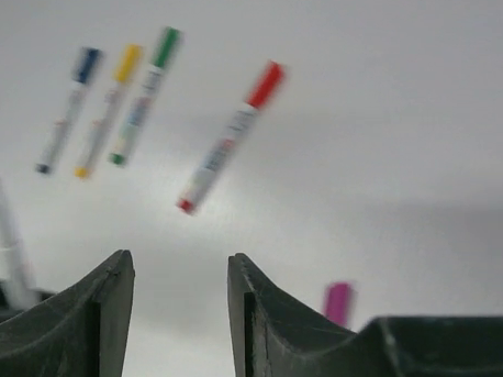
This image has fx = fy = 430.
**Question:** Which side should I shove the yellow-capped pen at (126, 68) from, left or right, so it slides out of the frame across the closer side edge?
**Answer:** right

**Question:** From which side should air be blown at the green-capped pen at (170, 39) to move it away from the photo's middle, right or left?
**Answer:** right

